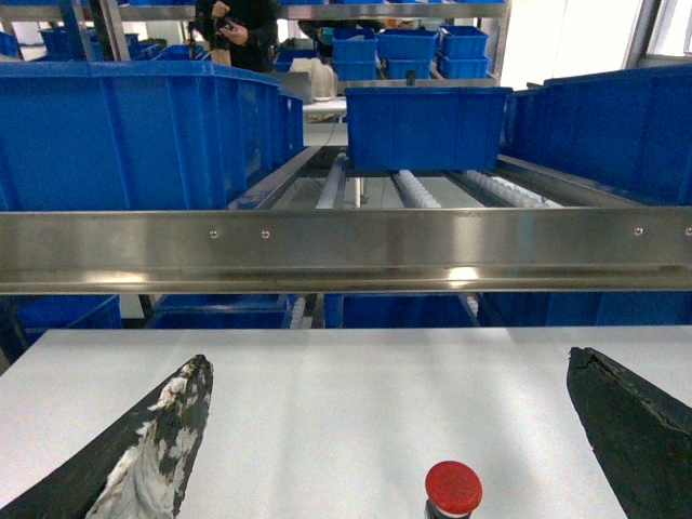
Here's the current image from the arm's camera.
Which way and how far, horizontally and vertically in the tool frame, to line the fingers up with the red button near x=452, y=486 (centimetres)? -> 5.6 right, then 20.3 down
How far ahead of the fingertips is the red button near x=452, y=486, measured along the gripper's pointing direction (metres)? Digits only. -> 0.100
